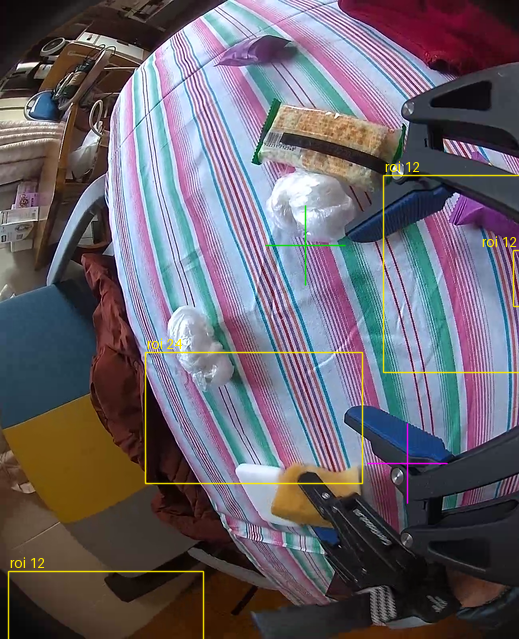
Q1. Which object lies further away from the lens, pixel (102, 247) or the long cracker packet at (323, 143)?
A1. Pixel (102, 247).

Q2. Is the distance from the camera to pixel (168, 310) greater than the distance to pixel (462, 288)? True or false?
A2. True.

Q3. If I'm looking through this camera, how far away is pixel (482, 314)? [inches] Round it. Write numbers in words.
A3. Five inches.

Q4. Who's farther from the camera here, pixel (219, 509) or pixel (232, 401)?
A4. Pixel (219, 509).

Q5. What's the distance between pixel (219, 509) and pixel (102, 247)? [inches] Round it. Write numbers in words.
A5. Forty-six inches.

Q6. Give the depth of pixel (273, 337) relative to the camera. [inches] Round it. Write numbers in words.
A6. Eight inches.

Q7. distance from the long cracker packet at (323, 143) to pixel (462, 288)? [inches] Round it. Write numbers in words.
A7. Five inches.

